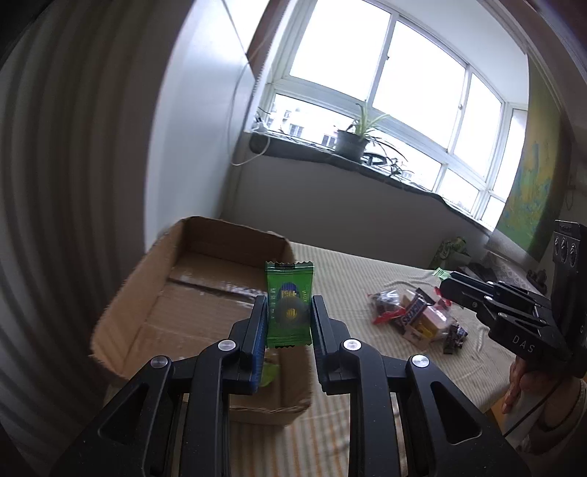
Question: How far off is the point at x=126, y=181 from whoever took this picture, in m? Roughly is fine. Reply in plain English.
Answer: The camera is separated from the point at x=126, y=181 by 0.17 meters.

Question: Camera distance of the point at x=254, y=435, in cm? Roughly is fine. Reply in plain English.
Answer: The range from the camera to the point at x=254, y=435 is 14 centimeters.

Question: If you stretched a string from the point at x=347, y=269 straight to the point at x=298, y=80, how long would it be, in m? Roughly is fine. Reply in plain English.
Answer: Straight-line distance, the point at x=347, y=269 to the point at x=298, y=80: 1.41 meters.

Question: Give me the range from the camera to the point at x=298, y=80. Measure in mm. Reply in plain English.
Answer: Looking through the camera, the point at x=298, y=80 is about 1241 millimeters away.

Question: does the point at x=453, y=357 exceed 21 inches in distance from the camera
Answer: No.

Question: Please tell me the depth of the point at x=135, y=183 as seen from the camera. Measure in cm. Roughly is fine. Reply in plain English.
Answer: The distance from the camera to the point at x=135, y=183 is 17 centimeters.

